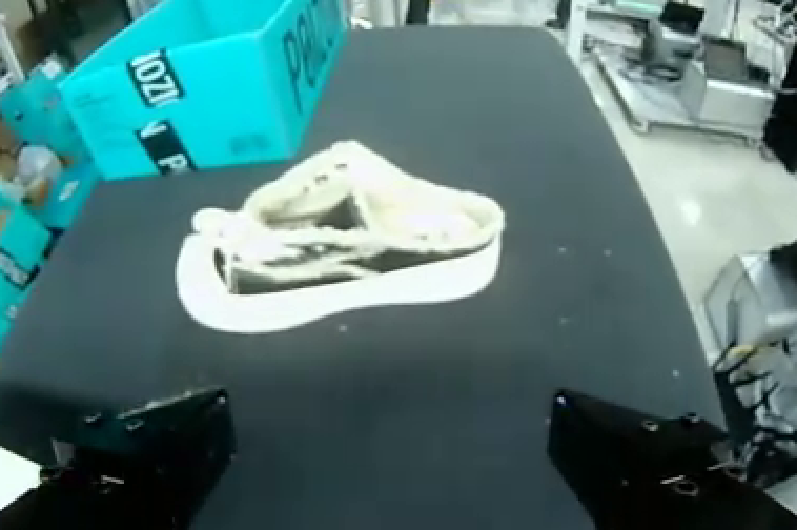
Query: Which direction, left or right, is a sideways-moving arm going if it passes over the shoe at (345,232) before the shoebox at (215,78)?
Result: left
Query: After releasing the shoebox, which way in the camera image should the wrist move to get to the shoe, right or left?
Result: right
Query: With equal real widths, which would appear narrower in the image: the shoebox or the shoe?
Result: the shoebox
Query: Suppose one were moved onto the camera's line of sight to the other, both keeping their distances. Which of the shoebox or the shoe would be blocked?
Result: the shoebox
